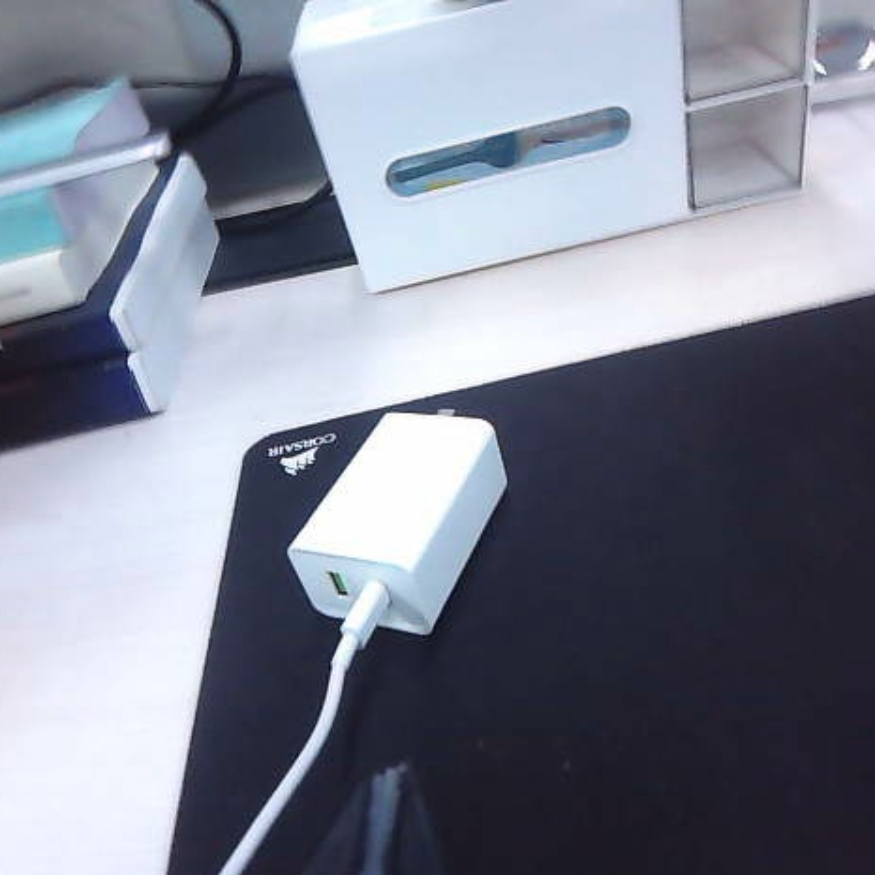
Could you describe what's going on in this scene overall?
A white charger with a cable plugged in rests on a dark Corsair mat on a pale desk. Behind it stands a white box with an oval slot and small open compartments beside it. On the left there is a stack of boxes, with some dark cables behind them.
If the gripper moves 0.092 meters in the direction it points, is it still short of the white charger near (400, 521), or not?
yes
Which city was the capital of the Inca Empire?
Cusco, in present-day Peru, was the capital of the Inca Empire.
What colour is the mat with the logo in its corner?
The mat is black.
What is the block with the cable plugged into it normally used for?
It is normally used to charge electronic devices from a wall socket.
